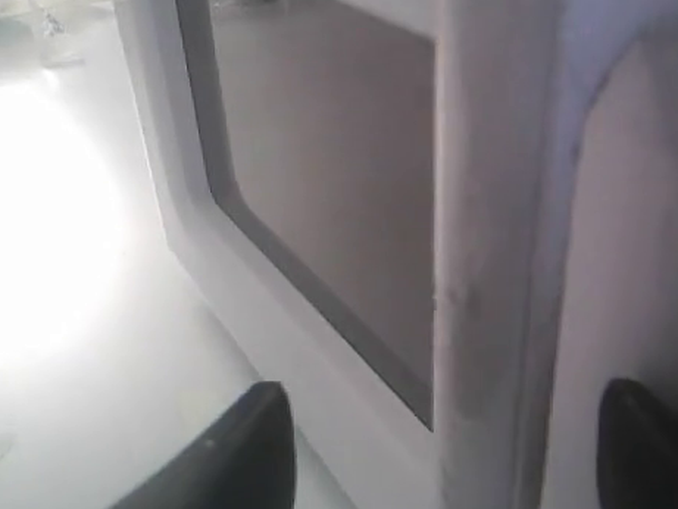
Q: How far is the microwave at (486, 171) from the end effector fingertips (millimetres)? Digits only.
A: 55
